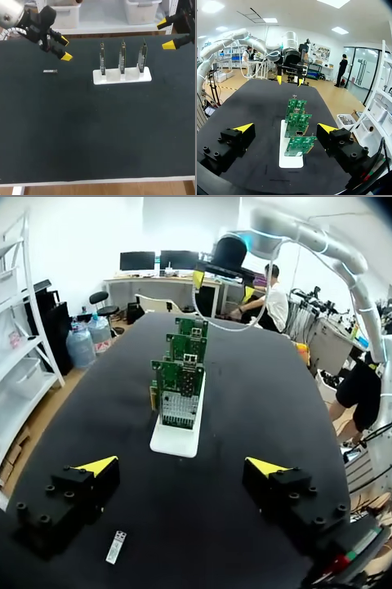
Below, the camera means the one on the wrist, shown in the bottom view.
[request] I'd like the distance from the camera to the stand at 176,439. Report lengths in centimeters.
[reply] 28.9
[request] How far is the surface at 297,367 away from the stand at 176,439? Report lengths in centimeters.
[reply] 48.5
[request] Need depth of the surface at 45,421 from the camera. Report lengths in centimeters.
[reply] 99.6
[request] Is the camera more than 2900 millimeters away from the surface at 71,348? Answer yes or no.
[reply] no
